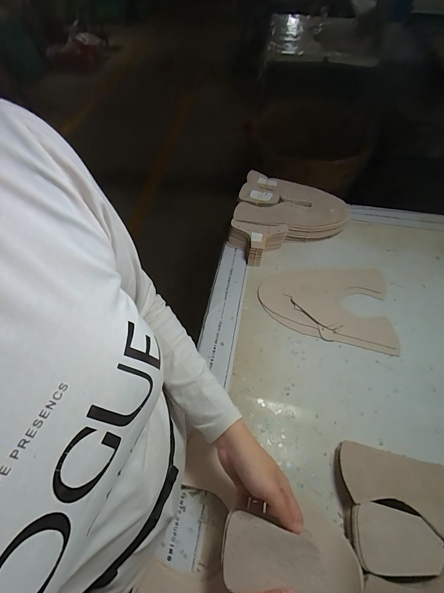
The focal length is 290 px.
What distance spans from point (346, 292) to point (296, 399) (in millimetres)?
258

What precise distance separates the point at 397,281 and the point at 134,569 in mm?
648

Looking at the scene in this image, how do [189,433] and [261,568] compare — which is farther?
[189,433]

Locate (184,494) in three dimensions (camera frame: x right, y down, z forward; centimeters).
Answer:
(-5.1, 26.9, 39.7)

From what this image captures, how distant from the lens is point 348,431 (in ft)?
1.465

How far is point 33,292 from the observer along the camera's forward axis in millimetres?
160

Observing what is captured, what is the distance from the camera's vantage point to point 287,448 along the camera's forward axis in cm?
43.9

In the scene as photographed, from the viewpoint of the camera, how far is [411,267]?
64.3 cm

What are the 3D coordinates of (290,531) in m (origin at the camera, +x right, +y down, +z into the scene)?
(0.072, 0.245, 0.304)

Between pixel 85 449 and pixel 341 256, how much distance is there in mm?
628

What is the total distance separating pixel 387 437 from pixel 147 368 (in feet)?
1.356

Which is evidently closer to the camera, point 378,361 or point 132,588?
point 132,588

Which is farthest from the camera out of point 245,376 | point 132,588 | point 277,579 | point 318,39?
point 318,39

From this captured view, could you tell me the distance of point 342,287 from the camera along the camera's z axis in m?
0.610

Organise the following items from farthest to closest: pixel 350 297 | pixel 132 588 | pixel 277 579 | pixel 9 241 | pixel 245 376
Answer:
pixel 350 297, pixel 245 376, pixel 132 588, pixel 277 579, pixel 9 241

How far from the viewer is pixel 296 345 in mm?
536

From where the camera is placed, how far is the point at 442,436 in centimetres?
44.2

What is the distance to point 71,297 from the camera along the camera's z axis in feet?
0.589

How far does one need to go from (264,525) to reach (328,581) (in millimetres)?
131

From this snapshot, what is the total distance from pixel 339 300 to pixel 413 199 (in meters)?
1.265

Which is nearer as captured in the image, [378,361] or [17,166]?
[17,166]

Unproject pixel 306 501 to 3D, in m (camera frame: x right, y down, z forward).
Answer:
(0.118, 0.283, 0.401)

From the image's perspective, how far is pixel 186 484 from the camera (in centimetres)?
40.0
